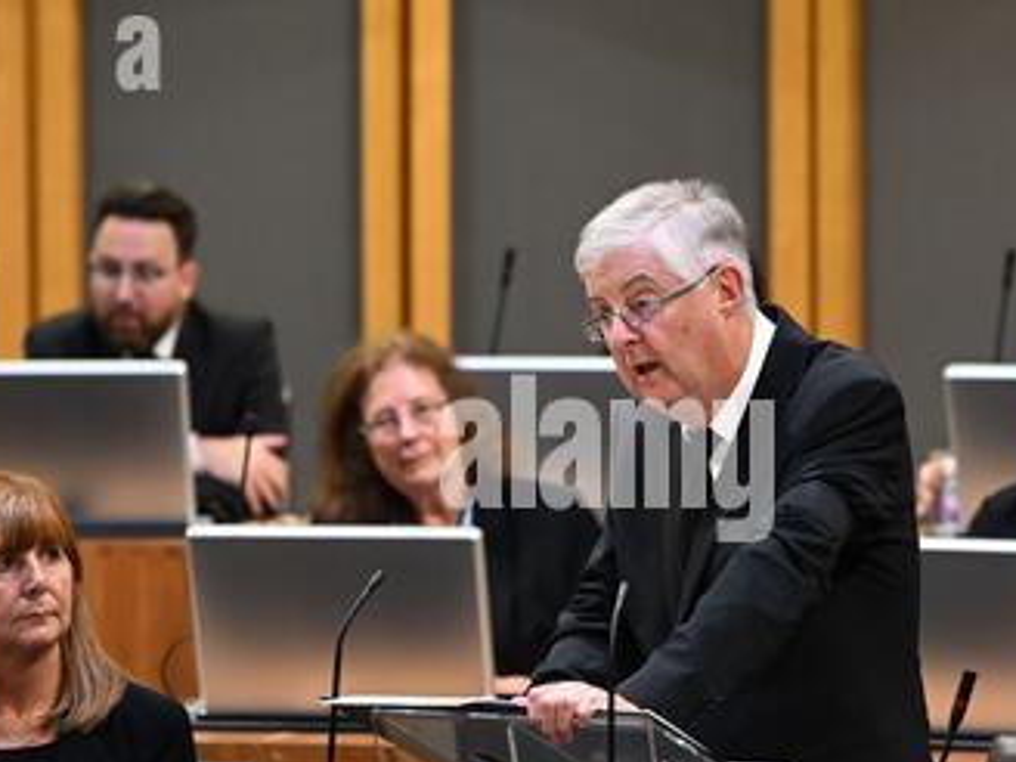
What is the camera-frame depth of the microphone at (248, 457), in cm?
1264.8
